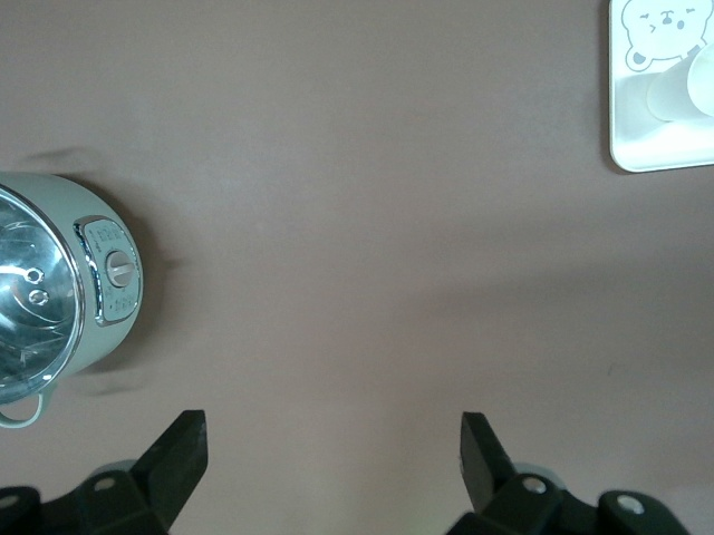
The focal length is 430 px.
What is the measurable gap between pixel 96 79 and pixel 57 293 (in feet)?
0.863

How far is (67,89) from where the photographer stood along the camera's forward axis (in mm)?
523

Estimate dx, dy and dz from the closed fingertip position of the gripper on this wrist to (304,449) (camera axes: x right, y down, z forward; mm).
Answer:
(-68, 184, 434)

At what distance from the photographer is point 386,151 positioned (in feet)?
1.733

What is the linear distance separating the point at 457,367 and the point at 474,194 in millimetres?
226

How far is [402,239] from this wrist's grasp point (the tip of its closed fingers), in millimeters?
401

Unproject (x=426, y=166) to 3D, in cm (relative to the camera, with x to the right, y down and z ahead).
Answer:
(8.1, -13.0, 53.1)

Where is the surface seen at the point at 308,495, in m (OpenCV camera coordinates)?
(-0.074, 0.317, 0.610)

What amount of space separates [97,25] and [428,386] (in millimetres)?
606

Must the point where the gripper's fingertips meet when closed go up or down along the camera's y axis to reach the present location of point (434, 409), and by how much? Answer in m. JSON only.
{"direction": "down", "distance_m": 0.124}

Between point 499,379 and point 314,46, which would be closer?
point 314,46

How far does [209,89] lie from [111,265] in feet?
0.780

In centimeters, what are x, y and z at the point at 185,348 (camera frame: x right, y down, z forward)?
(-23.4, 10.2, 57.6)

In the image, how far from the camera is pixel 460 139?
0.524 metres

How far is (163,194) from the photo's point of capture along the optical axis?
21.34 inches

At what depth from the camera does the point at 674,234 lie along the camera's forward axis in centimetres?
53.9

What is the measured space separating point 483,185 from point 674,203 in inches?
9.42

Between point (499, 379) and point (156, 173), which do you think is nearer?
point (156, 173)

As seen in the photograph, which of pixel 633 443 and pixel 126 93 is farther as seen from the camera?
pixel 633 443

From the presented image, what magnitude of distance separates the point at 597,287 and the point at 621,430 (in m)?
0.207

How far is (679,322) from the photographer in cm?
55.8

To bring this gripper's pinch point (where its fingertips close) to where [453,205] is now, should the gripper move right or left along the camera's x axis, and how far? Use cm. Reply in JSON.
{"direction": "right", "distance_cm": 12.6}

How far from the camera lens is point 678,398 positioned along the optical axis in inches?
22.65

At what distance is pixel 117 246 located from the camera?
1.573ft

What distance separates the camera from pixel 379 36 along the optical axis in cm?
50.6
